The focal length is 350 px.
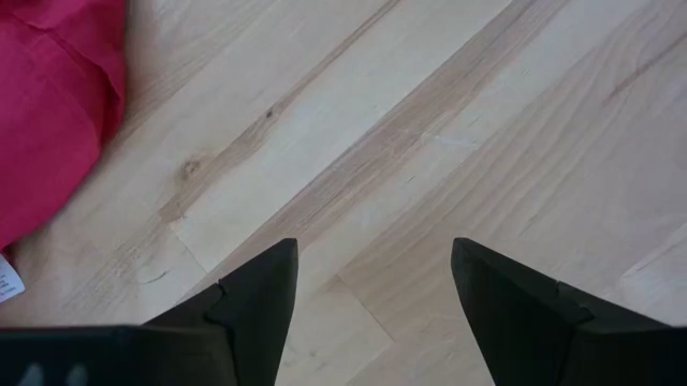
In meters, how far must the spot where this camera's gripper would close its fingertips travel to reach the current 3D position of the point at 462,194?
0.09

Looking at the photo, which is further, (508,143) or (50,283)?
(50,283)

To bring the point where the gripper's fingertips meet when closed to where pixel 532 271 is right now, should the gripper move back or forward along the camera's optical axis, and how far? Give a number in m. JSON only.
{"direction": "back", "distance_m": 0.029}

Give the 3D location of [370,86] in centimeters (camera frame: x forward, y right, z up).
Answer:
(19.3, 1.4, 6.1)

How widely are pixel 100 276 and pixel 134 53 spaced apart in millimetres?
136

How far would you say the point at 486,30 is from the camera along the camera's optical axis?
7.36 inches

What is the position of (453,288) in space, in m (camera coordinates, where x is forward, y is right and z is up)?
(0.182, 0.056, -0.049)

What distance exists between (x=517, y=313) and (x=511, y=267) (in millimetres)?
13

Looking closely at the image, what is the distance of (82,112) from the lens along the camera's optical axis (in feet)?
0.60

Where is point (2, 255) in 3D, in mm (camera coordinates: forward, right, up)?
(207, -207, -36)

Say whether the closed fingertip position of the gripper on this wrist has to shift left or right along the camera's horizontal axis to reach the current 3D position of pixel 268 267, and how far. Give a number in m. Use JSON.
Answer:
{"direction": "left", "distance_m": 0.029}

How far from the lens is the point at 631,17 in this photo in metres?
0.18

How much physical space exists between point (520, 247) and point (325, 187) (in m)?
0.11

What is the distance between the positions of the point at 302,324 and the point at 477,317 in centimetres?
12.2

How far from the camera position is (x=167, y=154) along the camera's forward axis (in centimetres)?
20.4

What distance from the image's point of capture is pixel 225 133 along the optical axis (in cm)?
20.0

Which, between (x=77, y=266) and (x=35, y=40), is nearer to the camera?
(x=35, y=40)

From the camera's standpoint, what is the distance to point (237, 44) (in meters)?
0.20

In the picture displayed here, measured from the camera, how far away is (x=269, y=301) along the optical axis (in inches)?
3.10

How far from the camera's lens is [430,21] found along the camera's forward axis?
191 mm

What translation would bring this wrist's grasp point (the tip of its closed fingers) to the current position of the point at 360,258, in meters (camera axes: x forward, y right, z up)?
(0.079, -0.003, -0.015)

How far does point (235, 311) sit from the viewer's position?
0.207 ft

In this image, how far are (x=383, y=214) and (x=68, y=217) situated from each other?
0.19 m

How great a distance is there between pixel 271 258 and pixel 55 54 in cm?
18.2
